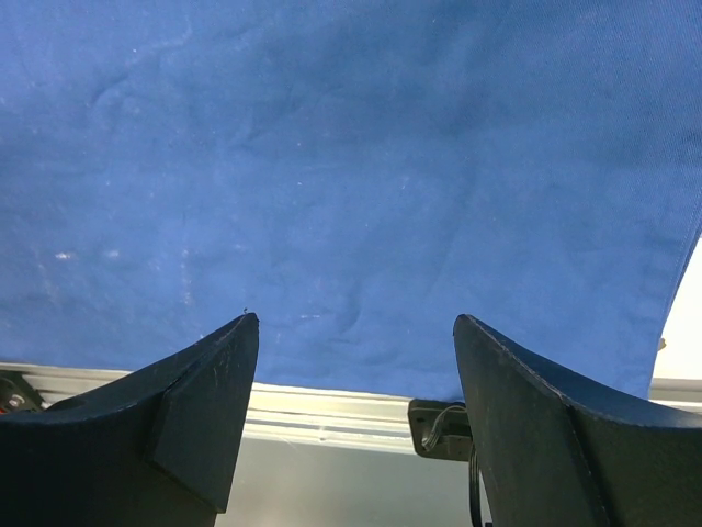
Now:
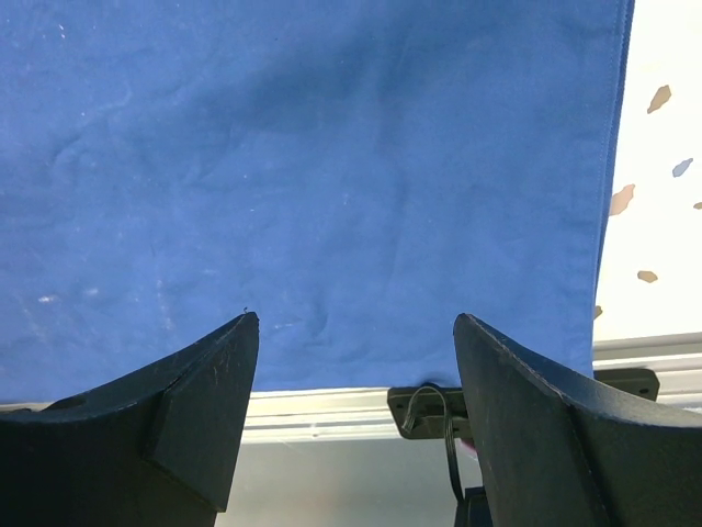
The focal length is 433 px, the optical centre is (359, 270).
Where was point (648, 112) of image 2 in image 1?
out of view
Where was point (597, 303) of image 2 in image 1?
[663, 335]
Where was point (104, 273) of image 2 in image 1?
[128, 235]
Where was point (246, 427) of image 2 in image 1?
[249, 423]
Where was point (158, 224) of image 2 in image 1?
[194, 187]
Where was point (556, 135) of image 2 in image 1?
[661, 135]
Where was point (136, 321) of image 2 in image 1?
[154, 291]
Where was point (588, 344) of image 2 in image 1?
[647, 379]
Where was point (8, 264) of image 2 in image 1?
[30, 212]
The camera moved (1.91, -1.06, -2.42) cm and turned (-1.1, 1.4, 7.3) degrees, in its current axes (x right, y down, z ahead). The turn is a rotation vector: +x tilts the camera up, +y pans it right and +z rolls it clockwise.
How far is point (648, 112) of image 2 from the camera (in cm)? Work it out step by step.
Match in image 1: out of view, so can't triangulate
Depth ≈ 19.6 cm
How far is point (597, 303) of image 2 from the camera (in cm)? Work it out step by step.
Match in image 1: (663, 335)
Lens distortion: small
Without the rotation = (663, 335) rotated by (1.1, -1.4, -7.3) degrees = (652, 288)
Parallax in x = 652 - 597 = 55 px
Pixels from centre = 652 - 359 = 293 px
Depth = (focal length * move right - pixels from centre * move ahead) / parallax = (433 * 1.91 - 293 * (-2.42)) / 55 = (827.03 - (-709.06)) / 55 = 1536.09 / 55 = 27.9 cm
